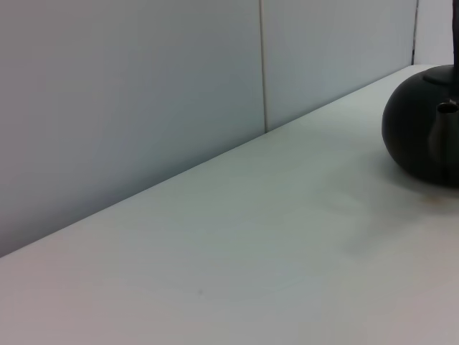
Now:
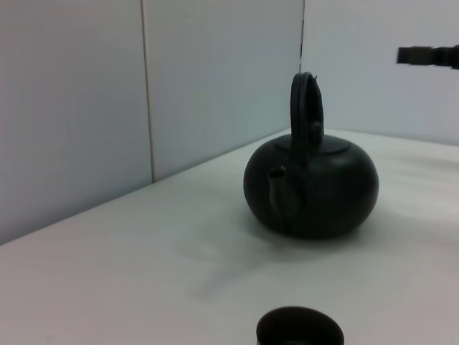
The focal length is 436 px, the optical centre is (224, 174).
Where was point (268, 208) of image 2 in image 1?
[420, 153]
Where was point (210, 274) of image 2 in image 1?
[357, 227]
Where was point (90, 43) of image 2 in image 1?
out of view
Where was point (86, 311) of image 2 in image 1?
[230, 265]
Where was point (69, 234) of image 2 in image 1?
[194, 186]
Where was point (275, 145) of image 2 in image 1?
[426, 79]
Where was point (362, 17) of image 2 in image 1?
out of view
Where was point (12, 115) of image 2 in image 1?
[133, 63]
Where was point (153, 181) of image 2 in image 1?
[266, 131]
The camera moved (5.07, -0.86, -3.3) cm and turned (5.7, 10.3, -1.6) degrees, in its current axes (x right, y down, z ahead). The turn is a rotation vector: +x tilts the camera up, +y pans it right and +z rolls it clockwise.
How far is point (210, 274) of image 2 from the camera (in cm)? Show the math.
Same point in image 1: (357, 227)
Lens distortion: small
With the camera's turn undone = (357, 227) rotated by (-5.7, -10.3, 1.6) degrees = (274, 272)
Shift in x = 274 - 210 = 64 px
Pixels from centre = 274 - 224 = 50 px
Depth = (focal length · move right - pixels from centre · move ahead) / shift = (436 · 5.07 - 50 · (-3.3)) / 64 = (2210.52 - (-165)) / 64 = 2375.52 / 64 = 37.1 cm
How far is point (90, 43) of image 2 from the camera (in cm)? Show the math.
Same point in image 1: out of view, so can't triangulate
Depth by eye ≈ 46.5 cm
